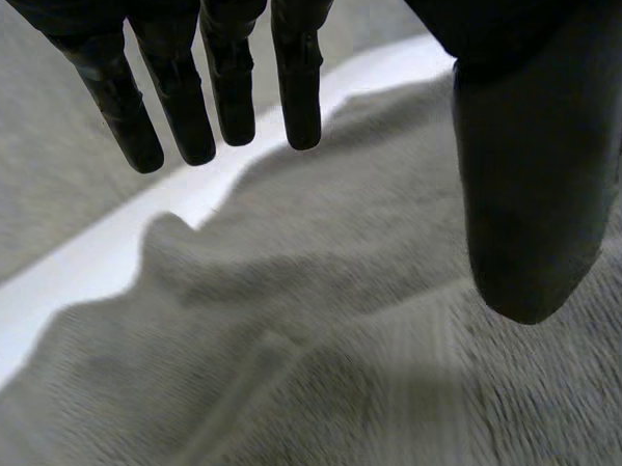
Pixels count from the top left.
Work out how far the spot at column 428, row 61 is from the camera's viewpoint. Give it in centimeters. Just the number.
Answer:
64.3
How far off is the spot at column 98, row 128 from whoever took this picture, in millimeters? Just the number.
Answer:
576
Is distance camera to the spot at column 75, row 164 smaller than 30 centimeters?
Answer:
no
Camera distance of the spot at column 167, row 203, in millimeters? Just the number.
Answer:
536
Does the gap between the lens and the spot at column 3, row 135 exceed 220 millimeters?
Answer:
yes
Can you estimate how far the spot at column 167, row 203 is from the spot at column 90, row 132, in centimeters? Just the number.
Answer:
16.2
